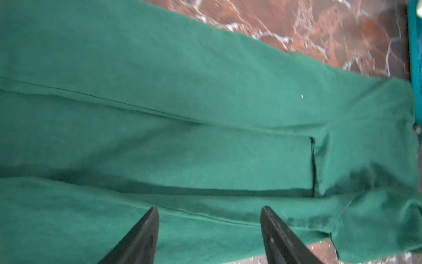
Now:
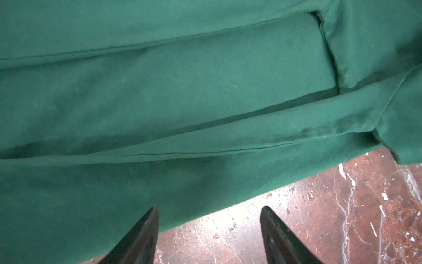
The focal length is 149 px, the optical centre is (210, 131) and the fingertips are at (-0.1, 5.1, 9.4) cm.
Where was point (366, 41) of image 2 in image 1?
[335, 163]
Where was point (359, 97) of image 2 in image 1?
[325, 204]
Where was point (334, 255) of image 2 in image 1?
out of view
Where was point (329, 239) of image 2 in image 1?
out of view
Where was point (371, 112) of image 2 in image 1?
[330, 218]
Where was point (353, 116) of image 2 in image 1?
[319, 217]
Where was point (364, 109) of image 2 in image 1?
[326, 214]
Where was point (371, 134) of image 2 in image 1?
[327, 234]
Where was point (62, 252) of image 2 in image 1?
out of view
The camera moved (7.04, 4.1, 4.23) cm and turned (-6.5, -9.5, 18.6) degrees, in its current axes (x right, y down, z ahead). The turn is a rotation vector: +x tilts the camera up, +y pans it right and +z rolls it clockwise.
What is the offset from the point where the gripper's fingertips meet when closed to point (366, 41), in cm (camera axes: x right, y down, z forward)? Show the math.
In image 1: (335, 163)
Lens distortion: small, but non-square pixels can throw off triangulation
Depth by eye ≈ 16.1 cm
Right of the camera ≈ 17.0 cm
Down from the camera ≈ -9.1 cm
From the fingertips = (right, down, depth) − fingertips = (17.0, -9.1, 16.1) − (-0.1, 5.1, 9.4) = (17.1, -14.2, 6.7) cm
Between the fingers? no
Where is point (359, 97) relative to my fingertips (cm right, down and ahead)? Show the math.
In image 1: (325, 204)
Lens distortion: small, but non-square pixels can throw off triangulation
Depth by eye ≈ 14.9 cm
Right of the camera ≈ 15.0 cm
Down from the camera ≈ -3.2 cm
From the fingertips = (right, down, depth) − fingertips = (15.0, -3.2, 14.9) − (-0.1, 5.1, 9.4) = (15.1, -8.3, 5.5) cm
Between the fingers? no
